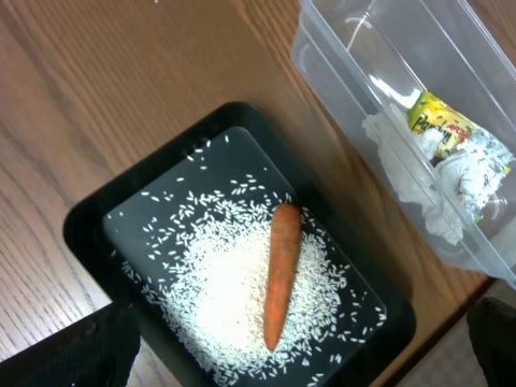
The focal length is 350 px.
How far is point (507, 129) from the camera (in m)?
0.343
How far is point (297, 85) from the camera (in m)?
0.362
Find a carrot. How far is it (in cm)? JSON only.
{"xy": [285, 227], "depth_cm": 31.3}
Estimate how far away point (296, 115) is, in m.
0.358
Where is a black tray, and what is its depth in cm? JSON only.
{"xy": [101, 231], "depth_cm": 30.2}
